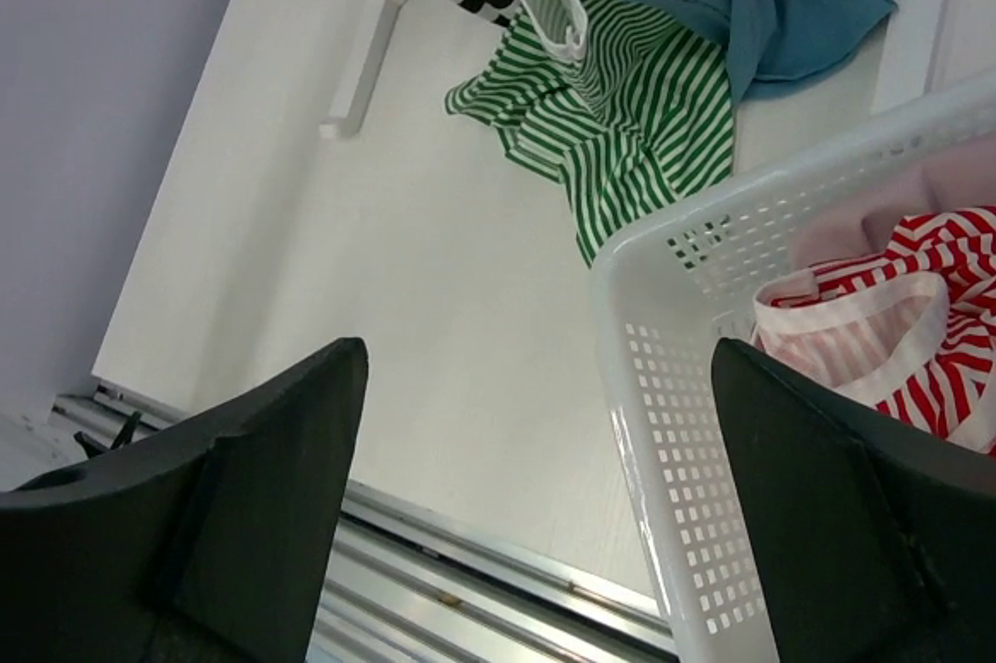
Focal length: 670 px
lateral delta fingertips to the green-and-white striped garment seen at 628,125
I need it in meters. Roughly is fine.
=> Right 0.06 m
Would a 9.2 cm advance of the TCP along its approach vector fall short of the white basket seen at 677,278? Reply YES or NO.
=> YES
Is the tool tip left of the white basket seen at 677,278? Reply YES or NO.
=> YES
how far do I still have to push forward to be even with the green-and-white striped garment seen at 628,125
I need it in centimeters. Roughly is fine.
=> 32 cm
